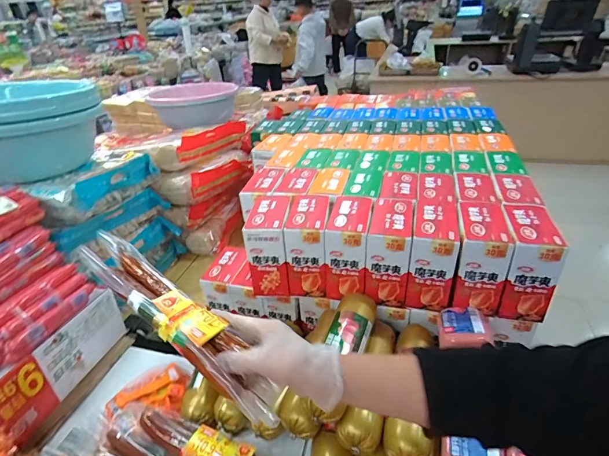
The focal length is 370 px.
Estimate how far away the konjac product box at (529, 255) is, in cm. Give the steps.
Opposite edges: (536, 205), (530, 321)
True size ≈ 17.7 cm
Apparent size = sqrt((536 - 530)^2 + (321 - 205)^2) = 116 px
Depth = focal length * true size / apparent size = 370 * 17.7 / 116 = 56.5 cm
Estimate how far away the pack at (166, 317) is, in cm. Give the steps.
Opposite edges: (82, 245), (279, 425)
True size ≈ 33.0 cm
Apparent size = sqrt((279 - 82)^2 + (425 - 245)^2) = 267 px
Depth = focal length * true size / apparent size = 370 * 33.0 / 267 = 45.7 cm
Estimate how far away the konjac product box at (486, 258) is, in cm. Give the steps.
Opposite edges: (493, 203), (485, 315)
True size ≈ 17.8 cm
Apparent size = sqrt((493 - 485)^2 + (315 - 203)^2) = 112 px
Depth = focal length * true size / apparent size = 370 * 17.8 / 112 = 58.8 cm
